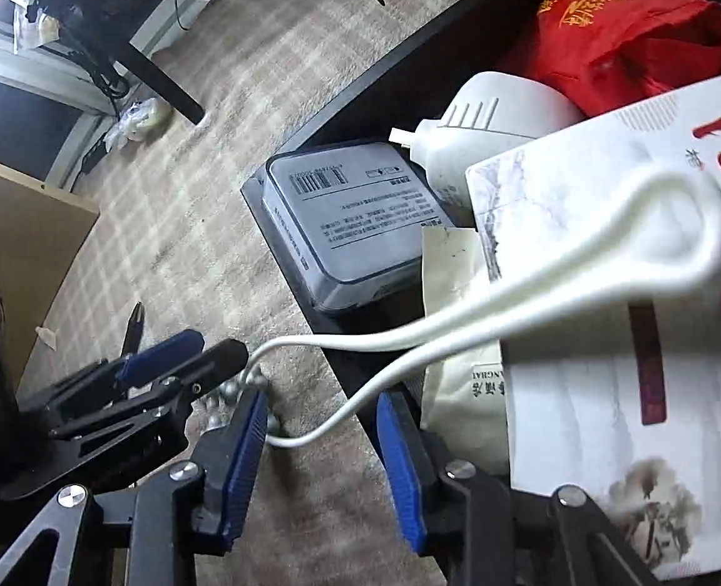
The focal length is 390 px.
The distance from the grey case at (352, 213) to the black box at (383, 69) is 0.070 metres.
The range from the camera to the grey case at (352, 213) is 0.146 metres.
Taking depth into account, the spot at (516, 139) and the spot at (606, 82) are 0.038 metres apart.
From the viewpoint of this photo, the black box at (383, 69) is 0.151 metres away.
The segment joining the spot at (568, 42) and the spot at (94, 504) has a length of 0.189 metres.
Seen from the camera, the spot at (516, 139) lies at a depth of 0.113 metres.
